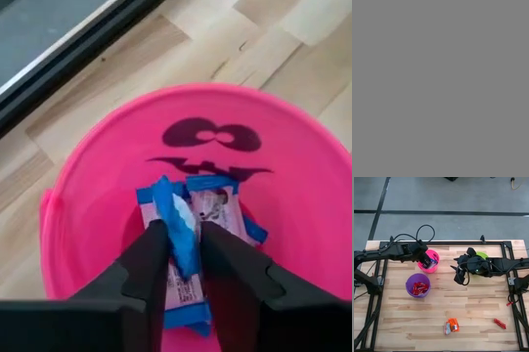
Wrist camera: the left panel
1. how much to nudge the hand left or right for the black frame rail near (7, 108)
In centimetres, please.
13.5 centimetres to the left
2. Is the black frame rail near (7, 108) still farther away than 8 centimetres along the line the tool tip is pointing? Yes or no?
yes
